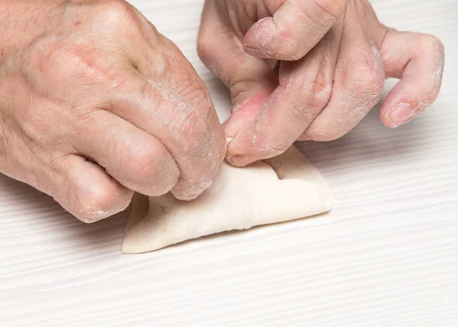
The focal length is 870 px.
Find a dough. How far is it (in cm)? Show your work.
Pixel: (230, 203)
Edge pixels: (125, 232), (322, 179)
Size in the image = sqrt((322 - 125)^2 + (232 - 179)^2) = 204 px
Real size ≈ 8.3 cm
Distance from the camera = focal length * real size / size in the image = 870 * 8.3 / 204 = 35.4 cm
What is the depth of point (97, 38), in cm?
32.2
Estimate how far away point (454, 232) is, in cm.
36.0
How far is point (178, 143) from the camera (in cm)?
31.7
